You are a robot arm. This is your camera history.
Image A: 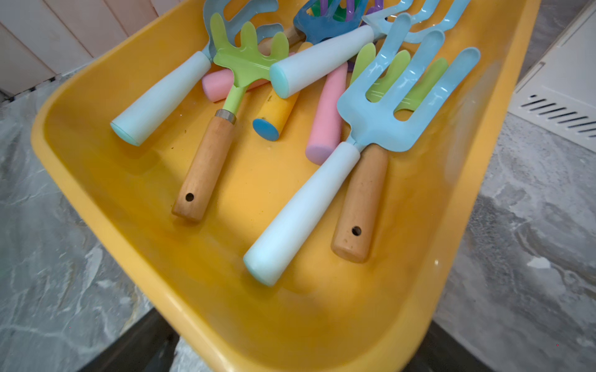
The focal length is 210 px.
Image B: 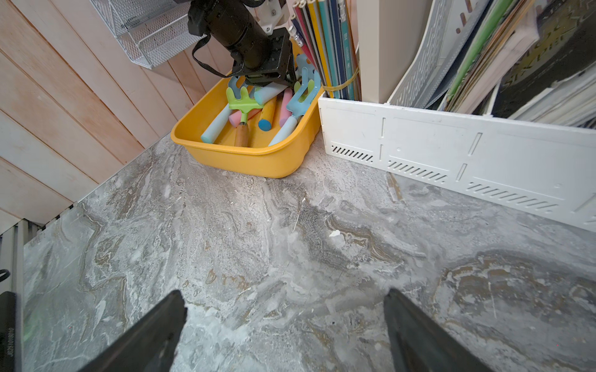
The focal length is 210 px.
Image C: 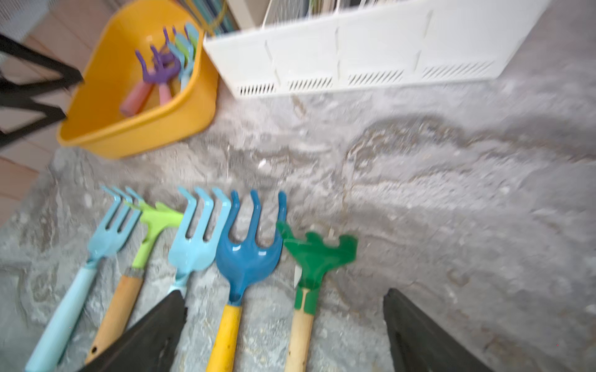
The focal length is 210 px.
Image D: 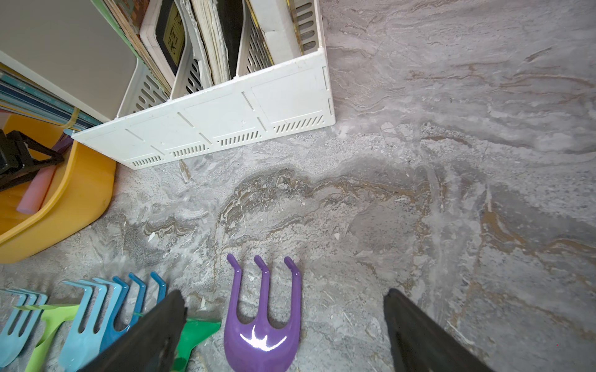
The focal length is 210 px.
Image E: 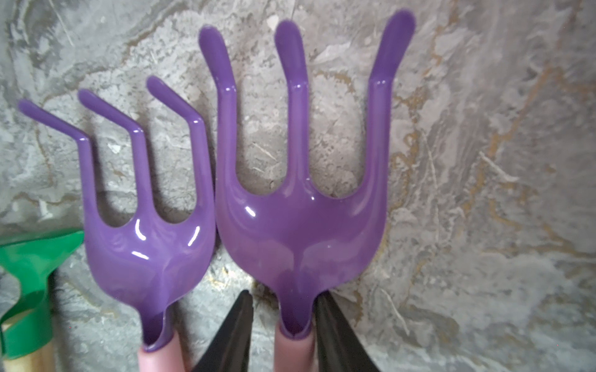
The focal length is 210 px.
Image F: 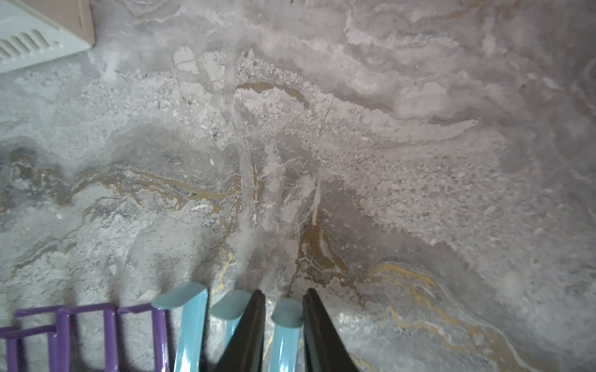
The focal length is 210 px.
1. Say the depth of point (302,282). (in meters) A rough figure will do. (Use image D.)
Approximately 0.20 metres.
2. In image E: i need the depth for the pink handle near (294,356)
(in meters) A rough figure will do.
It's about 0.08 metres away.
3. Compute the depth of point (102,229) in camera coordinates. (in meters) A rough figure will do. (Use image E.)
Approximately 0.10 metres.
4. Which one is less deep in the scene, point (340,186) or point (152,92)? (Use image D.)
The nearer one is point (340,186).
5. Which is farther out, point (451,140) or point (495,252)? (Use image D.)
That would be point (451,140).
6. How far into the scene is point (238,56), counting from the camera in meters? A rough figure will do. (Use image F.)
I'd say 0.11 metres.
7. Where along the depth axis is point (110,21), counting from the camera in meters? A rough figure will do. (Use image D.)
Its depth is about 0.19 metres.
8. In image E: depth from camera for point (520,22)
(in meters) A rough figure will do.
That's 0.08 metres.
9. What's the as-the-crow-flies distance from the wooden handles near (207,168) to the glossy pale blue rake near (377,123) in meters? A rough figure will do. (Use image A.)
0.12 metres
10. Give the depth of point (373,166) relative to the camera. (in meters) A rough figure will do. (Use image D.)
That's 0.22 metres.
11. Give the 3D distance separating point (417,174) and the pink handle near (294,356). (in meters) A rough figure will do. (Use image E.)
The distance is about 0.09 metres.
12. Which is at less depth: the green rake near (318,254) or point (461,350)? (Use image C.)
Point (461,350) is the nearer one.
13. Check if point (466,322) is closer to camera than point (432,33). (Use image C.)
yes
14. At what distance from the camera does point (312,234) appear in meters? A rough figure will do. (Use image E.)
Depth: 0.08 metres.
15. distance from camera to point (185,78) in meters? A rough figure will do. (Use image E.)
Maybe 0.10 metres.
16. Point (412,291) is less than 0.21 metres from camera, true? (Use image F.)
yes
